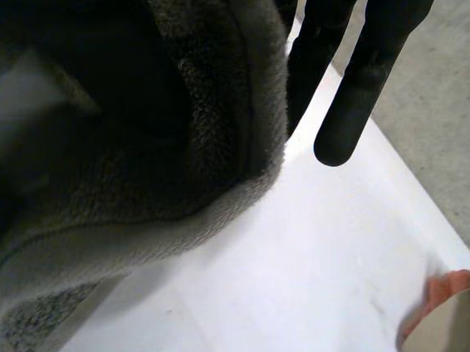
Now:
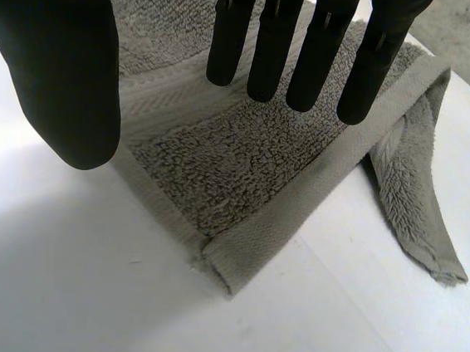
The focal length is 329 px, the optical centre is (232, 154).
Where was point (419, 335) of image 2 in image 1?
out of view
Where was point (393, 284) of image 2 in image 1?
[262, 344]
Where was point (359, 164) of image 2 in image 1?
hidden
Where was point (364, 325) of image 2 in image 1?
out of view
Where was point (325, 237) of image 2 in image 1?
[209, 303]
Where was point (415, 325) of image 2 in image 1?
out of view
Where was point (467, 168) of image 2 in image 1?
[354, 217]
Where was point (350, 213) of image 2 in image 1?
[237, 276]
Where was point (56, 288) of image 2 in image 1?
out of view
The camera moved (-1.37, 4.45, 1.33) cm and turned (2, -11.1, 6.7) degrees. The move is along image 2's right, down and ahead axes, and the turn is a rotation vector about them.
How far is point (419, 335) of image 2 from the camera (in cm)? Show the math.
Same point in image 1: out of view, so can't triangulate
Depth ≈ 14.4 cm
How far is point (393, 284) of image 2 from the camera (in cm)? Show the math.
Same point in image 1: (262, 344)
Lens distortion: small
Corrected for the turn = (262, 344) rotated by (-2, 11.1, -6.7) degrees = (354, 360)
Disparity in y = 360 - 284 = 76 px
Pixels from centre = 360 - 154 = 206 px
Depth = (focal length * move down - pixels from centre * move ahead) / disparity = (329 * 4.45 - 206 * 1.33) / 76 = (1464.05 - 273.98) / 76 = 1190.07 / 76 = 15.7 cm
